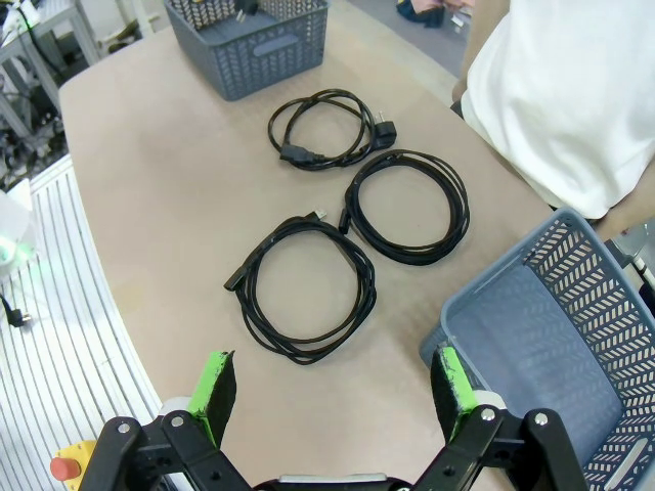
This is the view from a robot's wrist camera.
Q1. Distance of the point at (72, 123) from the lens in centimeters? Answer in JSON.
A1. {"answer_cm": 57.6}

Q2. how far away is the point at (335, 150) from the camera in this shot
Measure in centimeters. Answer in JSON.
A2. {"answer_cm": 53.4}

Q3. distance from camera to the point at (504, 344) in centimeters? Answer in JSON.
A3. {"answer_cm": 41.1}

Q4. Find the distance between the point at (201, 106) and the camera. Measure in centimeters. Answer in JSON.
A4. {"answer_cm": 57.8}

